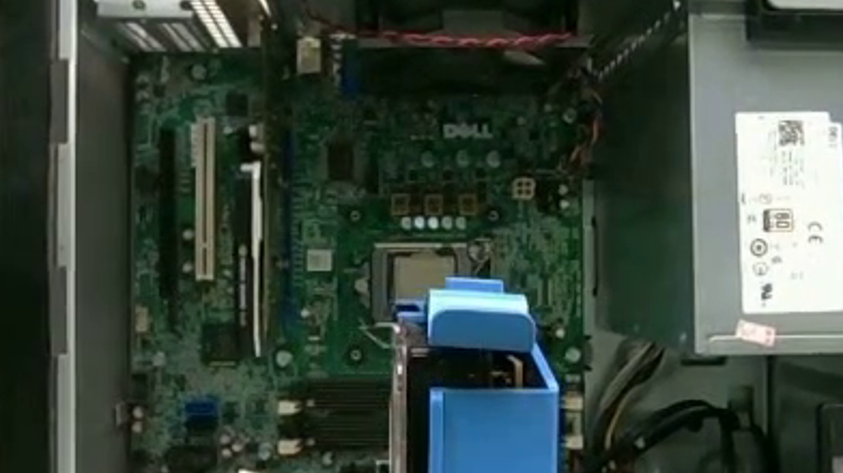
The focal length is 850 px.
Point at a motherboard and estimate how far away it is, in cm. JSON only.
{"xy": [312, 192], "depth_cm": 46.1}
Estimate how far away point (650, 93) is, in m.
0.376
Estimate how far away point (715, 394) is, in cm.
47.8
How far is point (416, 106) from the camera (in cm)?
46.5
